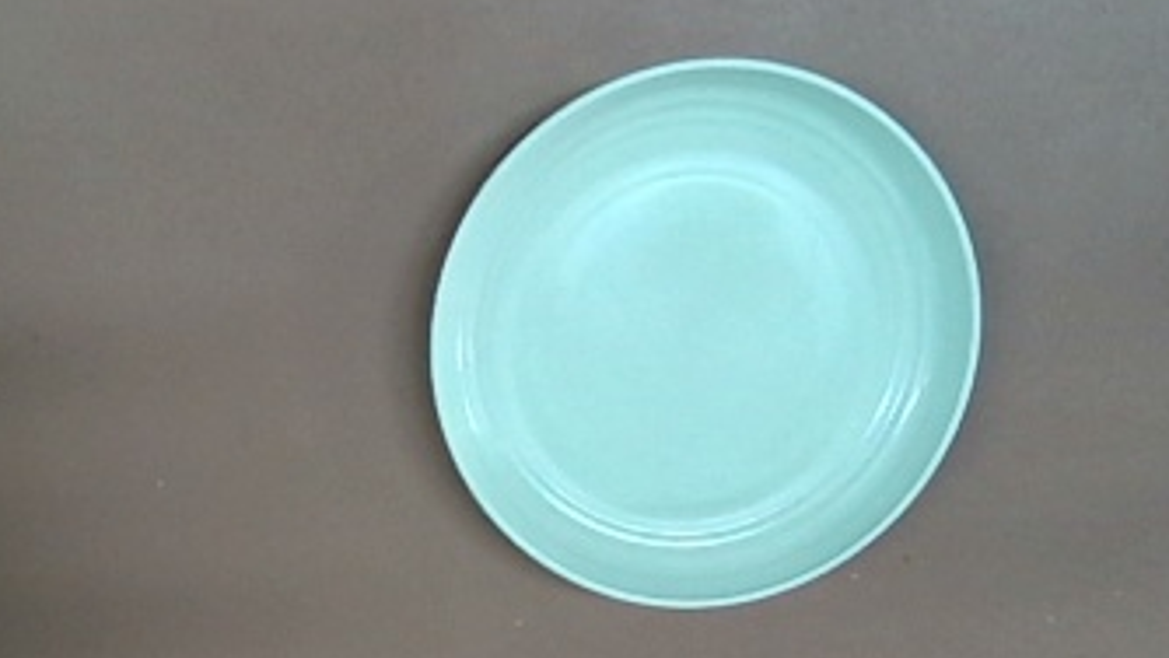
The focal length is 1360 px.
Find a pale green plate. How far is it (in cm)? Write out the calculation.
Pixel: (705, 327)
Edge pixels: (432, 334), (978, 334)
Size in the image = 978 - 432 = 546 px
Actual size ≈ 19.8 cm
Depth = focal length · actual size / size in the image = 1360 · 19.8 / 546 = 49.3 cm
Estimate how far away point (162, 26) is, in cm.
47.3
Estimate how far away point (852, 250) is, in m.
0.49
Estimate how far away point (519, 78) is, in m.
0.48
